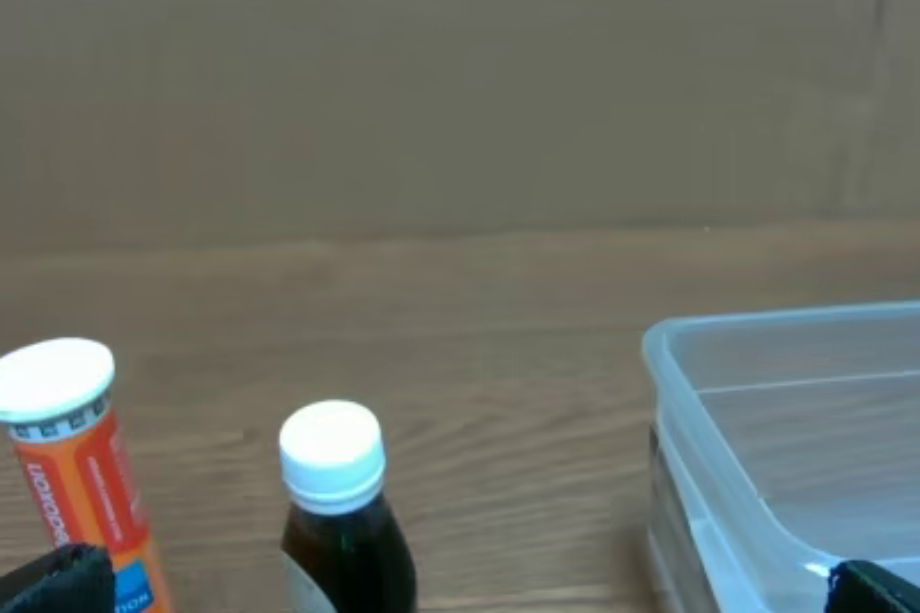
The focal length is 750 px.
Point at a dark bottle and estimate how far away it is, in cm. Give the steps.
Position in the image: (352, 579)
Endpoints: (288, 572), (411, 556)
Size in pixels = √((411 - 288)² + (572 - 556)²) = 124 px
True size ≈ 3.9 cm
Depth = focal length × true size / size in pixels = 750 × 3.9 / 124 = 23.6 cm
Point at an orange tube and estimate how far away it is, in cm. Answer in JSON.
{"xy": [86, 517], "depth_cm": 20.7}
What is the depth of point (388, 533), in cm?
22.6
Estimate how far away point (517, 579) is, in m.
0.308
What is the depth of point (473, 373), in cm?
44.0
